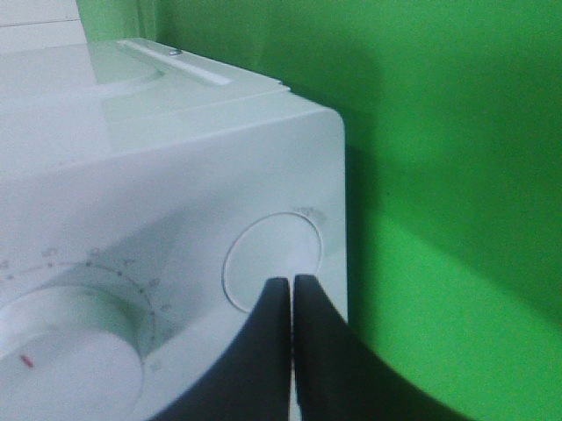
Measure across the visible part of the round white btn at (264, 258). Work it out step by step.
Actual size ≈ 3.4 cm
Edge pixels: (222, 282), (316, 230)
Size in pixels = √((316 − 222)² + (282 − 230)²) = 107 px
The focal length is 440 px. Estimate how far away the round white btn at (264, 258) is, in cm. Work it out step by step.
Depth = focal length × actual size ÷ size in pixels = 440 × 3.4 ÷ 107 = 14.0 cm
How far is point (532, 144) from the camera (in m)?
0.101
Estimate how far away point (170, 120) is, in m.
0.131
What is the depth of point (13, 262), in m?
0.103
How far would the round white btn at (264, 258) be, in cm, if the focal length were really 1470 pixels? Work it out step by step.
Depth = focal length × actual size ÷ size in pixels = 1470 × 3.4 ÷ 107 = 46.7 cm
